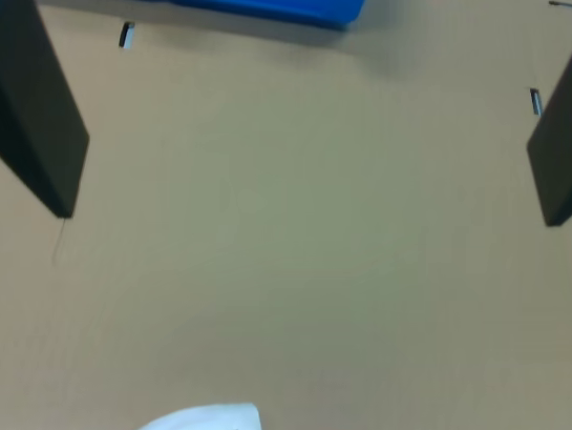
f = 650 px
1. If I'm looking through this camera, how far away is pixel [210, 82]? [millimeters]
Estimated at 463 mm.
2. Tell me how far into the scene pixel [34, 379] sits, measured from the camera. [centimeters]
Somewhere near 34.1 cm.
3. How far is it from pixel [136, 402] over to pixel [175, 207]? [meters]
Straight line: 0.121 m.
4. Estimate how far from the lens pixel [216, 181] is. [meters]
The depth is 0.421 m.
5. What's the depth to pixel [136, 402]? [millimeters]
It's 343 mm away.
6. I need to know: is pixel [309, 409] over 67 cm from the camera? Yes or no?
No
